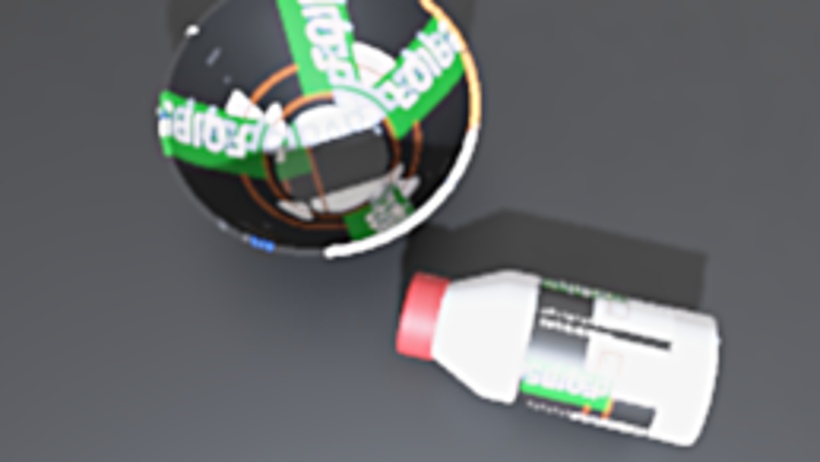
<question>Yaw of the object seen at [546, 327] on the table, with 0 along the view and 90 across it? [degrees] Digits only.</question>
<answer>74</answer>
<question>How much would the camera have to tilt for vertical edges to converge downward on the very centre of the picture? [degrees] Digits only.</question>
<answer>17</answer>
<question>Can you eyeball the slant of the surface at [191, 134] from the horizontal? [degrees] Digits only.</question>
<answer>63</answer>
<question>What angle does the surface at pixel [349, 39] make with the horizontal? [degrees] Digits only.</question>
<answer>58</answer>
